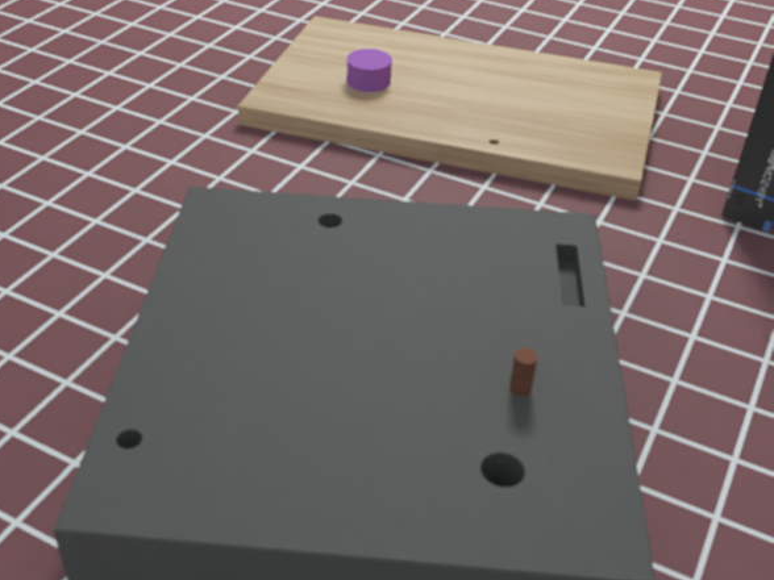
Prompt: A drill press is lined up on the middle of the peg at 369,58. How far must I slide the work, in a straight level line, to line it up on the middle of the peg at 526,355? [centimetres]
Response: 22cm

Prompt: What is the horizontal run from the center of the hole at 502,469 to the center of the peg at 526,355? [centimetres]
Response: 3cm

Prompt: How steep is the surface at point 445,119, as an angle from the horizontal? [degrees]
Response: 0°

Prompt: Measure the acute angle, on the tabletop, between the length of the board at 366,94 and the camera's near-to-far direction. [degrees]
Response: 75°

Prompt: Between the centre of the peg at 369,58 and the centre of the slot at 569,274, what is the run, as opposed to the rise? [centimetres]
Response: 18cm

